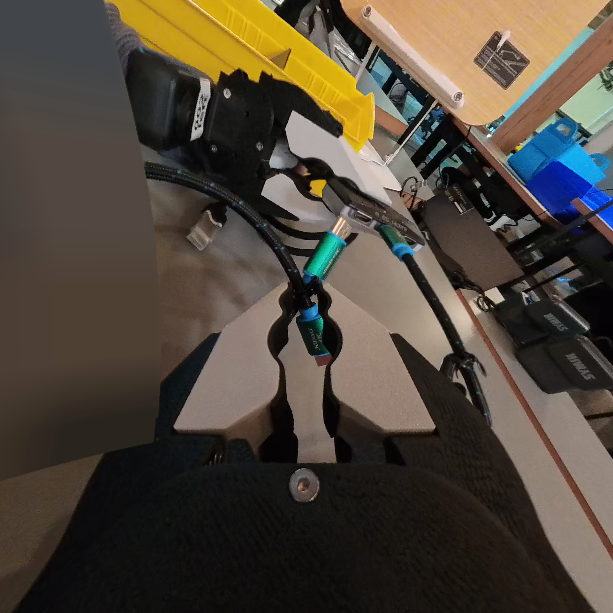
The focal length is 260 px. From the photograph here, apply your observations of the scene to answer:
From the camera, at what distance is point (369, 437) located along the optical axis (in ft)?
0.215

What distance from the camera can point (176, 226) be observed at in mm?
227

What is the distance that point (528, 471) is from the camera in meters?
0.285

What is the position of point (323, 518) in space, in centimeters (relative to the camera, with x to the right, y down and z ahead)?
(0.3, 3.8, 4.6)

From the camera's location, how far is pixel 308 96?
187 mm

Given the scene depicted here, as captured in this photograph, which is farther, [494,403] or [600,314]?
[600,314]

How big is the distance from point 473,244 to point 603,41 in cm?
269.0

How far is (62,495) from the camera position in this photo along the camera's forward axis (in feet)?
0.389

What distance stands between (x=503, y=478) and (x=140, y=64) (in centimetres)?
21.3

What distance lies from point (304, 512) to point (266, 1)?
3.380 feet

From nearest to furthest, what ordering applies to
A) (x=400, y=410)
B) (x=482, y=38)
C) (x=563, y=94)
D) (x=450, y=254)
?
(x=400, y=410)
(x=482, y=38)
(x=450, y=254)
(x=563, y=94)

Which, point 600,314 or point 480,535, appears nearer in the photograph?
point 480,535

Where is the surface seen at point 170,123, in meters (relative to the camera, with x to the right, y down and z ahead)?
(-0.077, -0.104, 0.145)

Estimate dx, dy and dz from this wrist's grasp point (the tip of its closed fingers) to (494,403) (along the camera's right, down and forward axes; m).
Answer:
(0.235, 0.134, 0.168)

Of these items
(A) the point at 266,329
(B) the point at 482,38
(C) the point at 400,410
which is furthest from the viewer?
(B) the point at 482,38

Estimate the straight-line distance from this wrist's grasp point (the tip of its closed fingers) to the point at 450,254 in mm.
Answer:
500

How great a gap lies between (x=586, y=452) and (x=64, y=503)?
1.909 feet

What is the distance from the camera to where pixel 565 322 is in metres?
0.385

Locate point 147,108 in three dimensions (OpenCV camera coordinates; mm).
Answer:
(-85, -106, 138)

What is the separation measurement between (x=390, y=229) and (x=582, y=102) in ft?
19.728

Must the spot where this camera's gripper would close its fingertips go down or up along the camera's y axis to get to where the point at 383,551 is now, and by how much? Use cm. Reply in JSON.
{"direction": "down", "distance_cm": 5.3}

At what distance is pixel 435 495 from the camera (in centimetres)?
4.9

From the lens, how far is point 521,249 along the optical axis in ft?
5.511

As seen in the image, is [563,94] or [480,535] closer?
[480,535]

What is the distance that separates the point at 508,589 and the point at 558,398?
539 millimetres

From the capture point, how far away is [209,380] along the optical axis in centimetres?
7.7

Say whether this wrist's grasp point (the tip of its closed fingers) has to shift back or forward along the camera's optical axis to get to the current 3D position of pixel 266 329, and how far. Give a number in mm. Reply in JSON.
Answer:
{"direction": "back", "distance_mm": 56}
